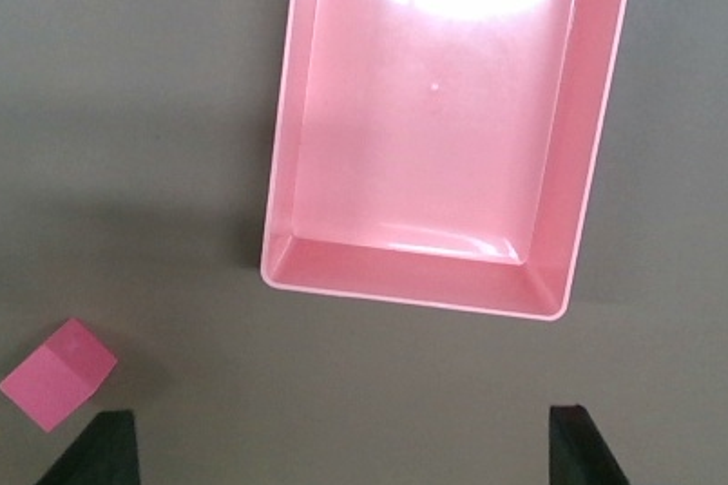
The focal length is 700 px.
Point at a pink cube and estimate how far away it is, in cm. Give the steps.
Location: (62, 375)
Edges: (35, 349), (83, 401)
Apparent span = √((83 - 35)² + (401 - 349)²) = 71 px
True span ≈ 6.1 cm
Distance from the camera = focal length · true span / apparent span = 700 · 6.1 / 71 = 60.1 cm
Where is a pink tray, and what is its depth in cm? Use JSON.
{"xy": [455, 6], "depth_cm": 59.8}
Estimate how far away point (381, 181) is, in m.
0.629
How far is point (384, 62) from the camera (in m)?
0.608
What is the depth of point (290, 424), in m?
0.676
